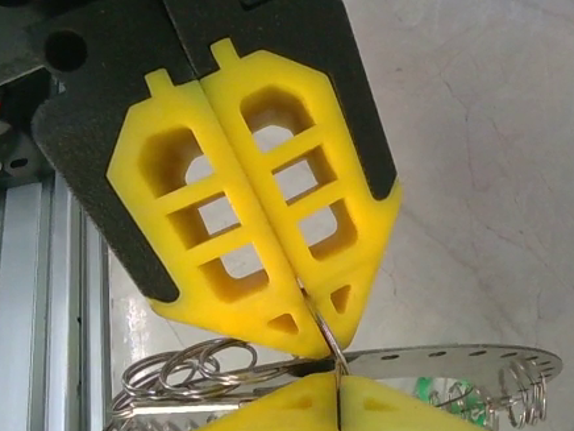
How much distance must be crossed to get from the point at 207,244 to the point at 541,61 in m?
0.332

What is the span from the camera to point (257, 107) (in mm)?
89

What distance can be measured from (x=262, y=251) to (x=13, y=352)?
245 mm

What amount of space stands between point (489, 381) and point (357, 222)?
0.150 ft

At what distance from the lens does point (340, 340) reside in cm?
10.5

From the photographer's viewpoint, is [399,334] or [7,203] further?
[7,203]

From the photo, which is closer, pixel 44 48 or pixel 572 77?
pixel 44 48

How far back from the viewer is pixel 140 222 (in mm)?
87

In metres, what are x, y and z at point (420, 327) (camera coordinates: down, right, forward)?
(0.058, 0.070, 0.265)

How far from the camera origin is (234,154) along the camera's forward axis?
0.086m

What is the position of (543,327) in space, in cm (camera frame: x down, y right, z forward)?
(5.8, 13.3, 25.8)

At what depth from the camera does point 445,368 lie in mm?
104

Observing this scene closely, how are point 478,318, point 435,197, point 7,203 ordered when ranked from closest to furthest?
1. point 478,318
2. point 435,197
3. point 7,203

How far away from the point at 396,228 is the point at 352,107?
214 millimetres

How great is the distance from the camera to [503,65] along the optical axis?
0.343 meters

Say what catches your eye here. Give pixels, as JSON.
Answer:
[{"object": "grey keyring", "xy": [441, 361]}]

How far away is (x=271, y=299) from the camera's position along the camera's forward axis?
0.098 meters

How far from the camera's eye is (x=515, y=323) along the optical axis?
0.856 feet
